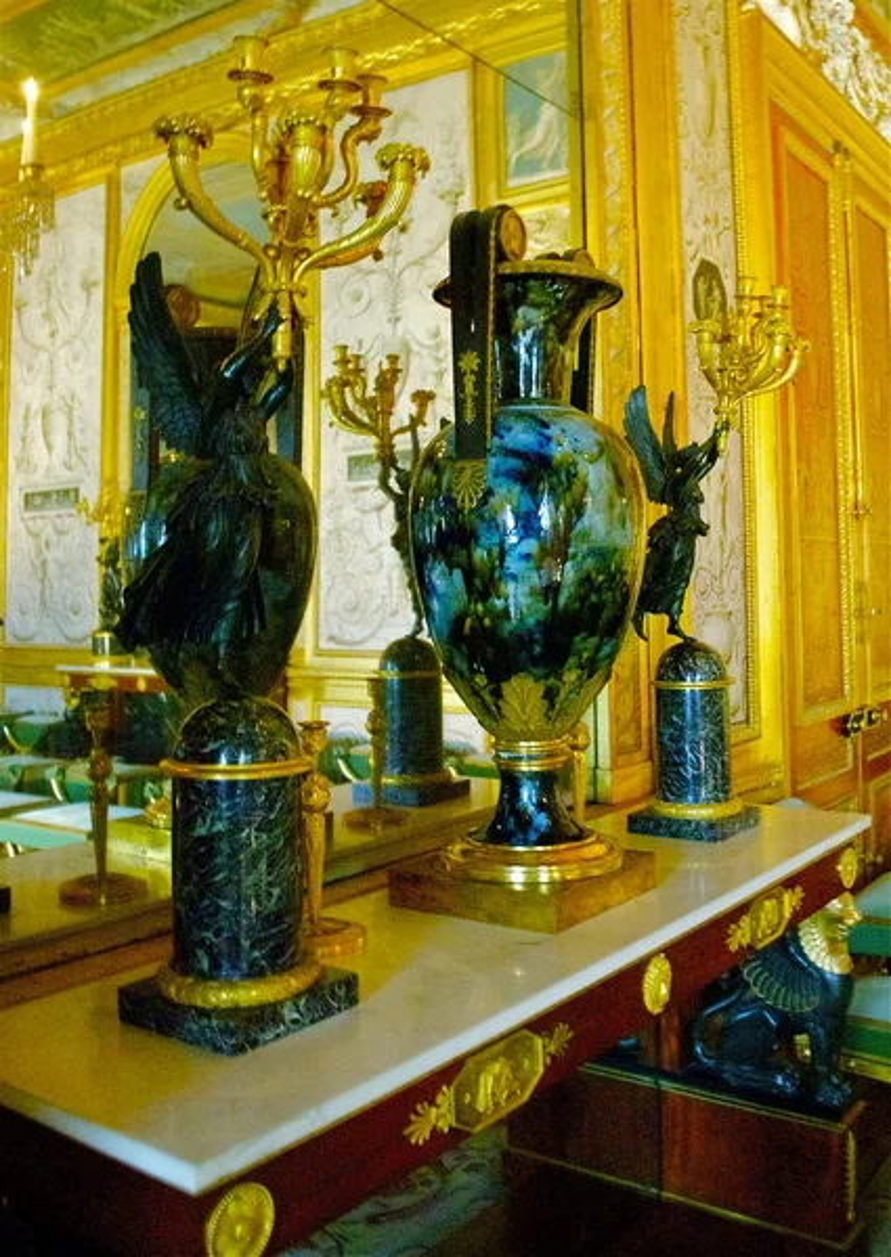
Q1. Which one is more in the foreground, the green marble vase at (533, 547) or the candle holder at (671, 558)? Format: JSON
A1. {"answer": "green marble vase"}

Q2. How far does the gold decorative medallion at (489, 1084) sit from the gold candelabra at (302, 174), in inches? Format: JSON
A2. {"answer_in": 38.1}

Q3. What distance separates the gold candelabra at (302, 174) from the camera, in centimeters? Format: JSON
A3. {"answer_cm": 185.8}

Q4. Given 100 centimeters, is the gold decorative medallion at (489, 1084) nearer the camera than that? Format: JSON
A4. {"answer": false}

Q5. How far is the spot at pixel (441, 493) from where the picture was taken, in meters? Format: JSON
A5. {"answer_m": 2.147}

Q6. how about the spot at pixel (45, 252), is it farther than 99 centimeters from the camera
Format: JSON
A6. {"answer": true}

